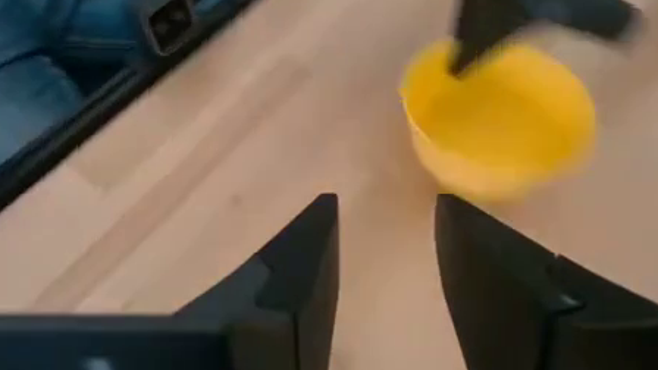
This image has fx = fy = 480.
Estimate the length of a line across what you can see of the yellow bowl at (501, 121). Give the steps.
True size ≈ 12.9 cm
Edges: (409, 121), (594, 121)
Size in the image = 594 - 409 = 185 px
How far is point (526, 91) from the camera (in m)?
0.369
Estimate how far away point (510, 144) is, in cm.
36.8
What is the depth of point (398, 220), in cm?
36.3
